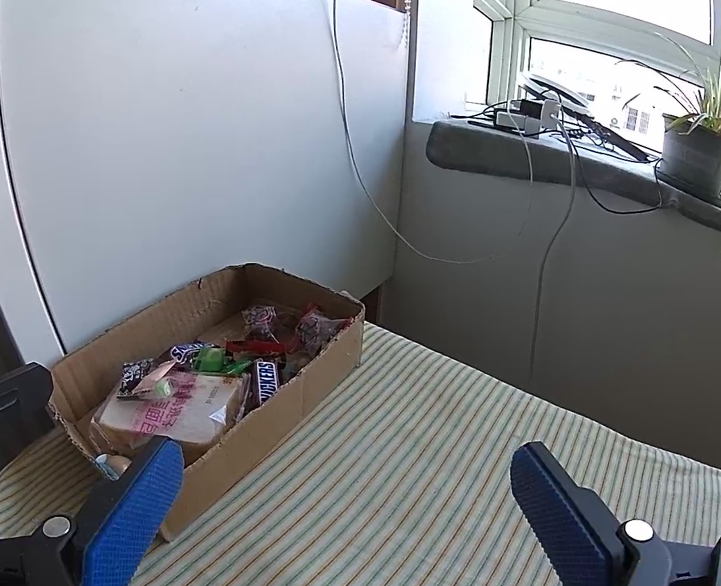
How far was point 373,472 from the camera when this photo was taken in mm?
281

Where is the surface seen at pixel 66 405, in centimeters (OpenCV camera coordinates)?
(-25.2, 9.1, 27.1)

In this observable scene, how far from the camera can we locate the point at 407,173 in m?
0.72

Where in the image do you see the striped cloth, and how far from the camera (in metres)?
(408, 439), 0.310 metres

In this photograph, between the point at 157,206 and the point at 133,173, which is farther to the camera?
the point at 157,206

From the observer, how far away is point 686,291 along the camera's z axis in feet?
1.61

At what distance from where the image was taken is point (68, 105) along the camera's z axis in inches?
9.03

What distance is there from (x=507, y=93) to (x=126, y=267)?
1.27 m

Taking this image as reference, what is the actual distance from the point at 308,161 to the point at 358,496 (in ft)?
1.32

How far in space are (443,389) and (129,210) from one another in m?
0.33

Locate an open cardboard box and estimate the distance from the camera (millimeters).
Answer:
[276, 413], 272 millimeters

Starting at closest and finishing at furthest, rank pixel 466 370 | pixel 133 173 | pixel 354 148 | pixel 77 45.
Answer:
1. pixel 77 45
2. pixel 133 173
3. pixel 466 370
4. pixel 354 148

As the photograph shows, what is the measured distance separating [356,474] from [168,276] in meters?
0.26

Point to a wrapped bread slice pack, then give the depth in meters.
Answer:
[184, 413], 0.259 meters

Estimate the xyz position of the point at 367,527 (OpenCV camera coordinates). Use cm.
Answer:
(0.6, 15.6, 24.1)

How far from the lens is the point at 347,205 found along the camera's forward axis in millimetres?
614

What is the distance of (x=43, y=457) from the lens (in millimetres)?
244

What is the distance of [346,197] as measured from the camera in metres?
0.60

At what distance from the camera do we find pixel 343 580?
0.20 m

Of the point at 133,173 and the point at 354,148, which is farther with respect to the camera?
the point at 354,148

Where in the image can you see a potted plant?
(698,153)
